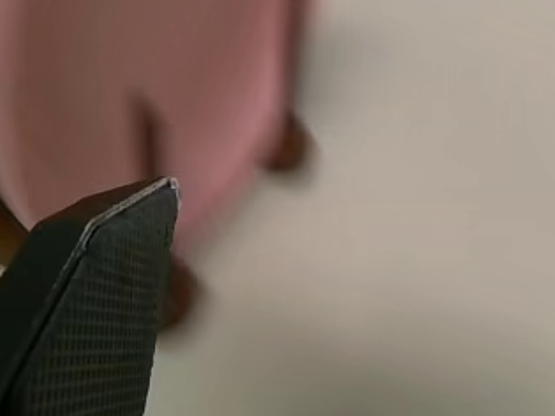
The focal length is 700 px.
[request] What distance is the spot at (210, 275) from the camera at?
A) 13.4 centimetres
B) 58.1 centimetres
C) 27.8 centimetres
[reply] C
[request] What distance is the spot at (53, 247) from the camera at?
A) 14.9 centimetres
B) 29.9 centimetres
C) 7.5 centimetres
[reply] C
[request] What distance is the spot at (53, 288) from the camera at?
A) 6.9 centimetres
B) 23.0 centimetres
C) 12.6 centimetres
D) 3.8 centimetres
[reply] A
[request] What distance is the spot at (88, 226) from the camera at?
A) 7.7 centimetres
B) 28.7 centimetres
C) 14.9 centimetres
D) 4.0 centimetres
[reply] A
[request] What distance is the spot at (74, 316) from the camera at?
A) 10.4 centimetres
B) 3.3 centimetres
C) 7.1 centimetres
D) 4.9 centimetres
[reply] C
